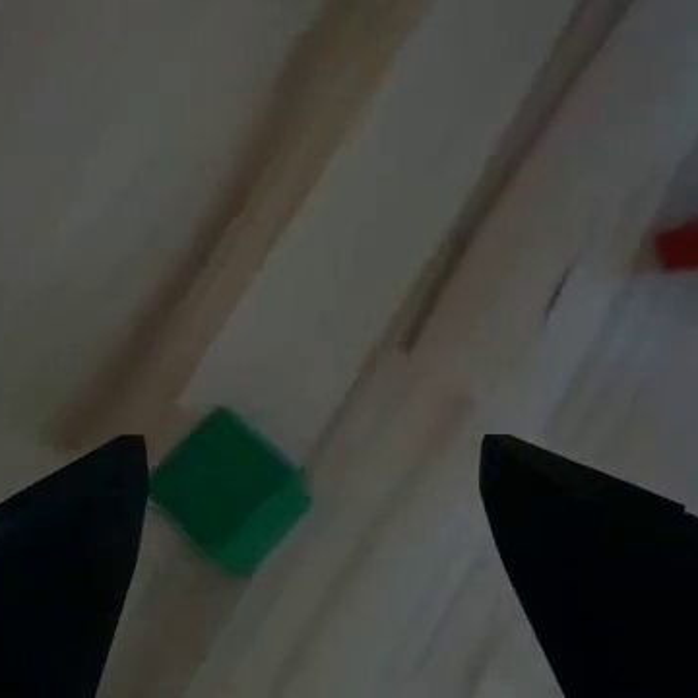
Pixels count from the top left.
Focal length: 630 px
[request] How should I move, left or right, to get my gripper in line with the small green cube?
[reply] left
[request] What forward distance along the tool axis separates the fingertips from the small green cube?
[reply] ~50mm
